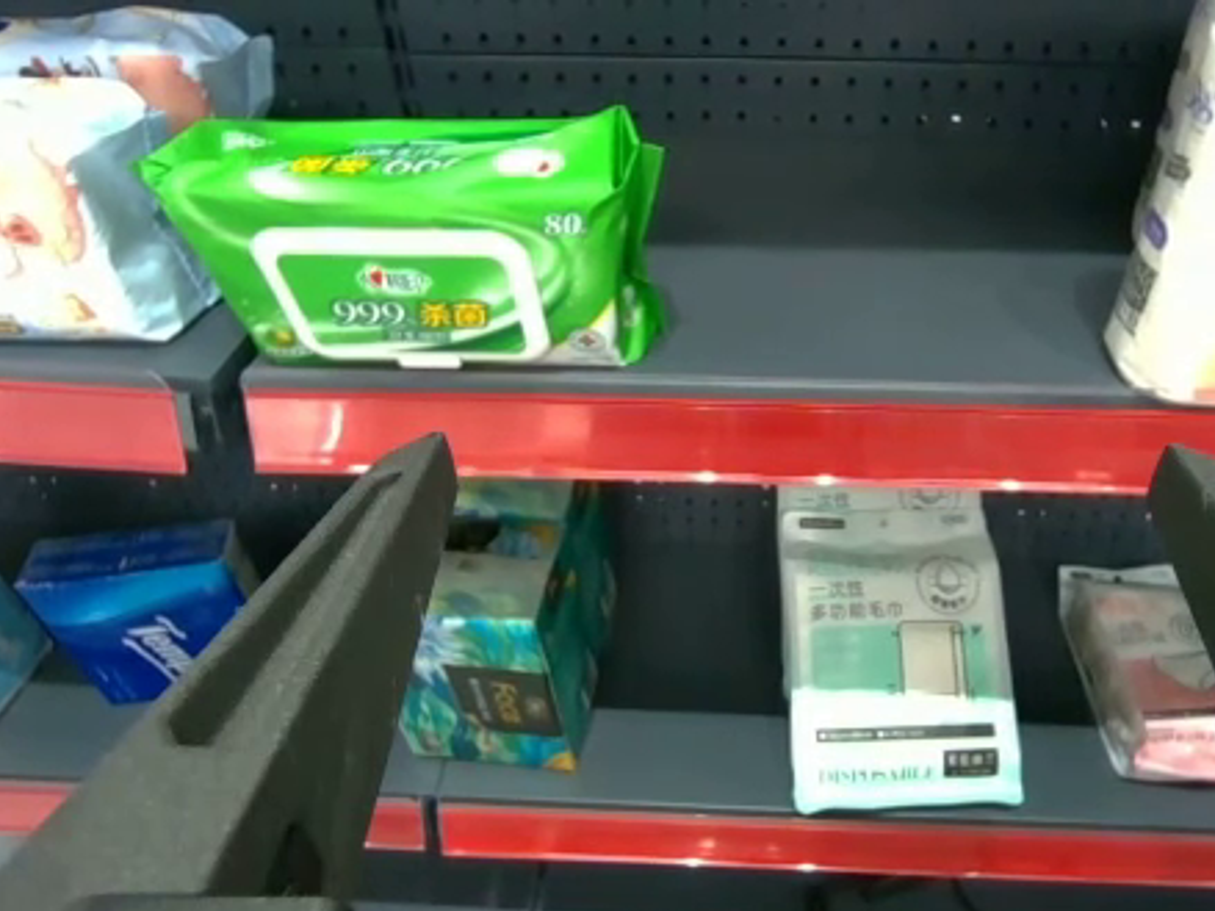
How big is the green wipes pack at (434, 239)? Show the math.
Physical size ~ 18.3 cm
Opposite edges: (190, 243), (644, 236)
Size in pixels = sqrt((644 - 190)**2 + (243 - 236)**2) = 454 px
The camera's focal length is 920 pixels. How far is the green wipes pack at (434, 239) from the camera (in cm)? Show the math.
Distance = focal length * physical size / size in pixels = 920 * 18.3 / 454 = 37.1 cm
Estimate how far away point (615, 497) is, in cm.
79.6
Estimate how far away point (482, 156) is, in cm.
36.5
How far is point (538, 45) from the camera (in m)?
0.59
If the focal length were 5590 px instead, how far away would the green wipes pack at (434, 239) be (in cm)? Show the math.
Distance = focal length * physical size / size in pixels = 5590 * 18.3 / 454 = 225.3 cm
